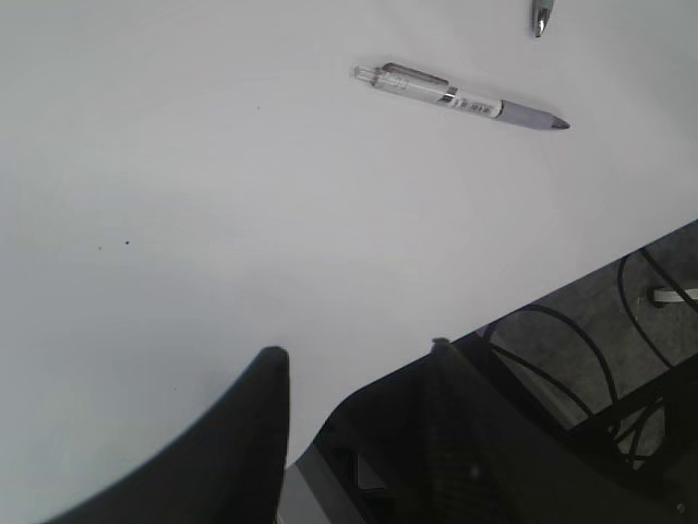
What's the distance to the grey pen located at [543, 19] from the camera position? Answer in cm. 34.8 centimeters
How far to the side of the end effector does the grey pen located at [543, 19] lie? Answer in cm. 12.1 centimeters right
To aim straight at the grey pen located at [543, 19], how far up or down in the gripper's frame should the gripper travel? Answer in cm. 8.3 centimeters up
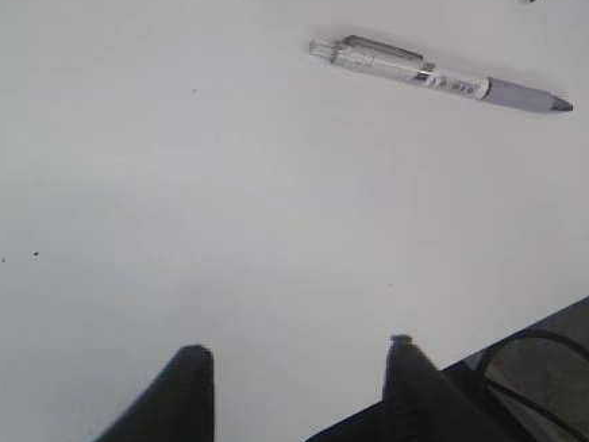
What's the distance to the grey pen located at [361, 54] from the camera position? Answer in cm. 31.5 centimeters
How far to the side of the end effector does the grey pen located at [361, 54] lie? Answer in cm. 3.1 centimeters right
To aim straight at the grey pen located at [361, 54], how far up or down in the gripper's frame should the gripper travel? Answer in cm. 3.2 centimeters up
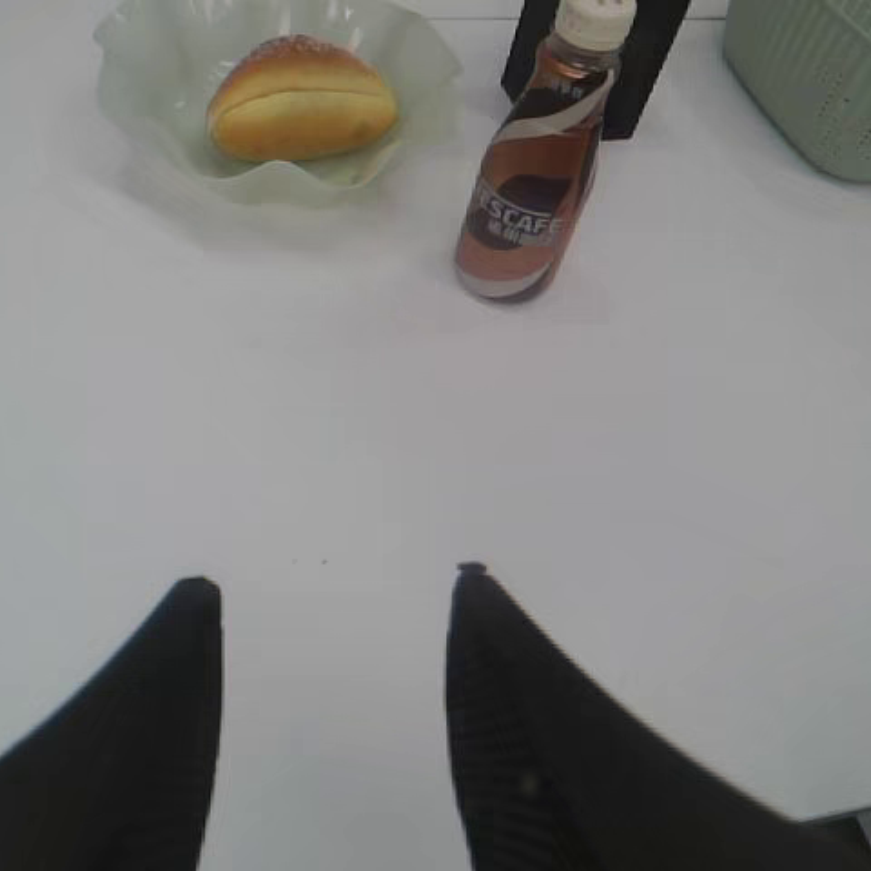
What's the distance to the coffee bottle from the camera position? Answer in cm. 41.7 centimeters
How far to the side of the end effector does the coffee bottle lie? Answer in cm. 9.8 centimeters right
To aim straight at the coffee bottle, how far up or down in the gripper's frame should the gripper travel? Answer in cm. 2.9 centimeters up
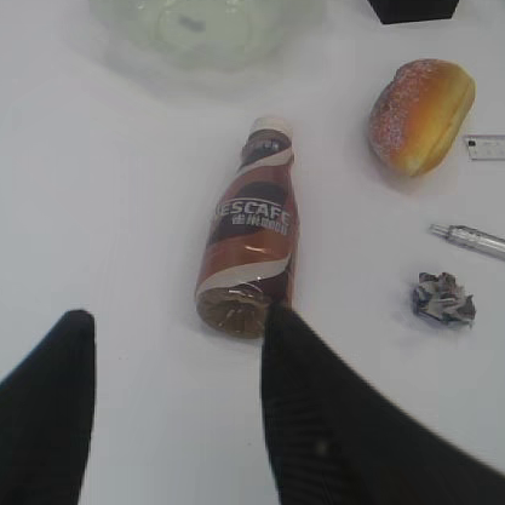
What's the distance to the grey pen from the camera position? Answer in cm. 41.7 centimeters
How far to the side of the end effector does the grey pen lie? Answer in cm. 20.4 centimeters right
